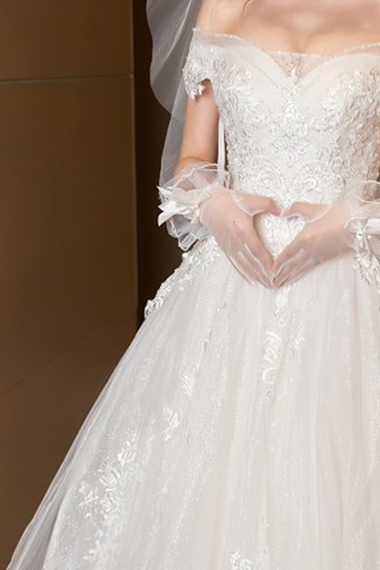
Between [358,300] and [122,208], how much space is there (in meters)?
1.47

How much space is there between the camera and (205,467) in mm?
1999

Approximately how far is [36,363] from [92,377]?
43cm

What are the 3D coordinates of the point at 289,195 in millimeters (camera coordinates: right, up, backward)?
(176, 160, -2141)

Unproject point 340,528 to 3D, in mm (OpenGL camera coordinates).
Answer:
(240, -387, -1906)

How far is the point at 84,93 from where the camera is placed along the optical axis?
3.08 metres

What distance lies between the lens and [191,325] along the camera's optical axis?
6.98 feet

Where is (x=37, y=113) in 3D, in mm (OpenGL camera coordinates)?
(-343, 388, -2758)

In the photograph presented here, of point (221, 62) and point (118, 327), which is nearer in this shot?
point (221, 62)

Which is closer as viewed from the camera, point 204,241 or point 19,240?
point 204,241

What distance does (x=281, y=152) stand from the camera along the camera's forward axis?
214 centimetres

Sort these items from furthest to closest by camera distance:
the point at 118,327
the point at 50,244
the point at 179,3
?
1. the point at 118,327
2. the point at 50,244
3. the point at 179,3

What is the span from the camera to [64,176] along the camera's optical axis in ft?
9.66

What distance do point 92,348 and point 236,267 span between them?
1.17 meters

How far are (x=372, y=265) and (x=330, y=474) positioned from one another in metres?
0.38

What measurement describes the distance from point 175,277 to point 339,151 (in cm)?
38

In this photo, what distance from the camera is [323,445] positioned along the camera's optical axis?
193cm

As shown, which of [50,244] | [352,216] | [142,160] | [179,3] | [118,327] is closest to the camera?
[352,216]

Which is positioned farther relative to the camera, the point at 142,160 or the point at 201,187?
the point at 142,160

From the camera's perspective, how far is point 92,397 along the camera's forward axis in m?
3.20

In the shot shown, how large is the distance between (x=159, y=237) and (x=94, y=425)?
2611mm

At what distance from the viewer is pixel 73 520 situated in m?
2.15

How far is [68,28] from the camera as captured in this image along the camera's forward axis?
2954mm
